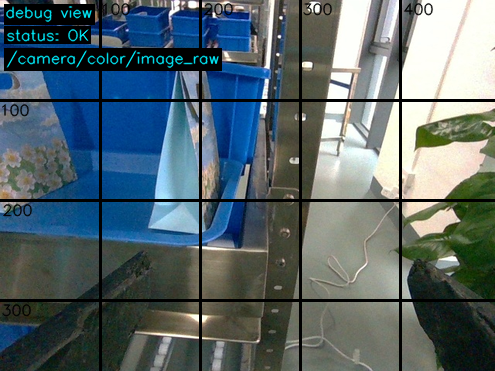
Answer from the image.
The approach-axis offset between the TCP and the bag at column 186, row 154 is 18 cm.
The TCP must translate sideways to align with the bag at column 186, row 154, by 7 cm to the left.
